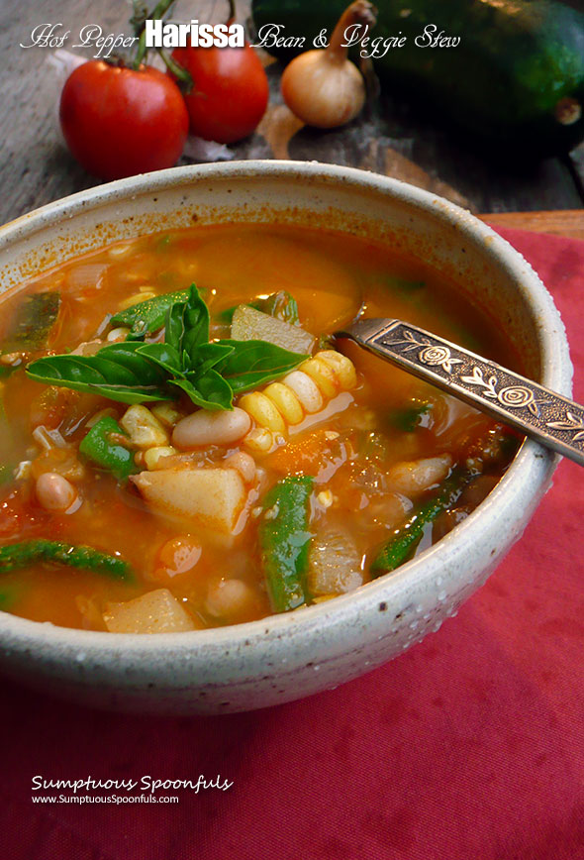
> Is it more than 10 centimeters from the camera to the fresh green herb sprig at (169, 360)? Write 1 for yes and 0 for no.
1
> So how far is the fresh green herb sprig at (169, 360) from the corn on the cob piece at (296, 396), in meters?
0.030 meters
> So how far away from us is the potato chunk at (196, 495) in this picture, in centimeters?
24.9 centimeters
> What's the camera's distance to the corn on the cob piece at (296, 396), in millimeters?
266 millimeters
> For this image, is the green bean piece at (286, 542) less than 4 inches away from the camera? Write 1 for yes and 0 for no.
0
